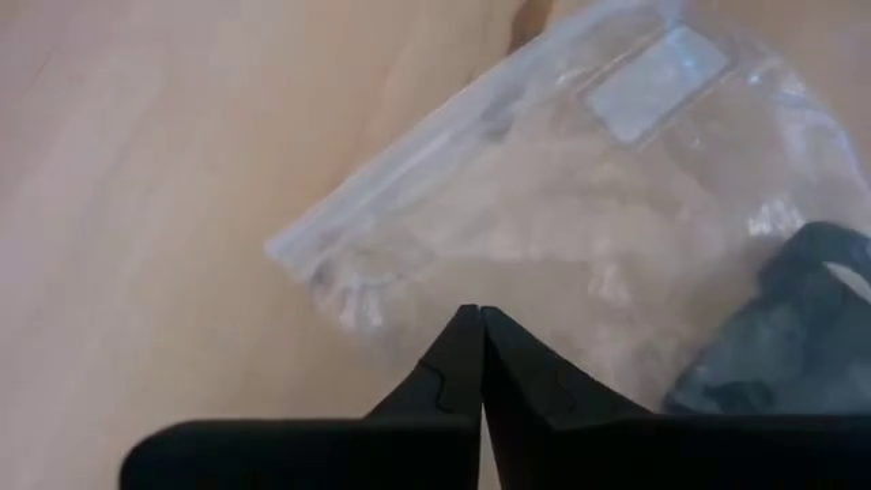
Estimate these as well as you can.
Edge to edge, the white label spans 22 mm.
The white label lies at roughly 149 mm from the camera.
